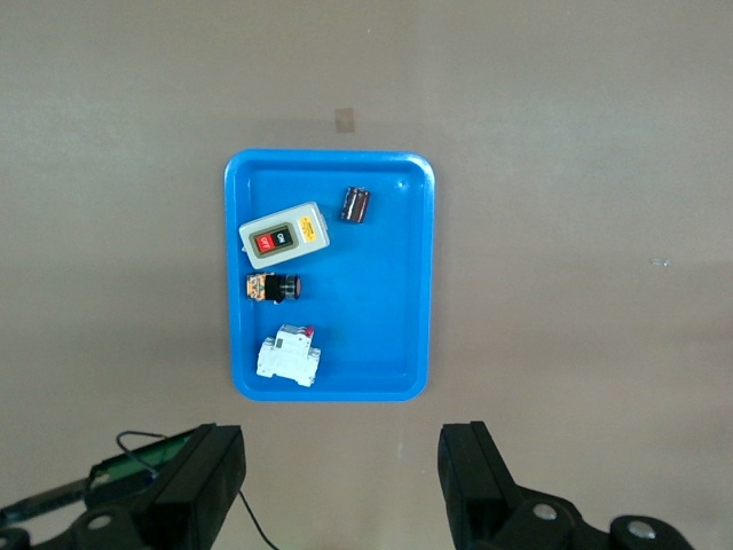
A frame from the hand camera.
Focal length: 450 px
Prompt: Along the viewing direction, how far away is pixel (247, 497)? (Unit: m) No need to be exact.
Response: ~0.66 m

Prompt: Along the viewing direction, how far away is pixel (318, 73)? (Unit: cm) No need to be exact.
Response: ~56 cm

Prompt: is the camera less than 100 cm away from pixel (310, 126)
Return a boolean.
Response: true

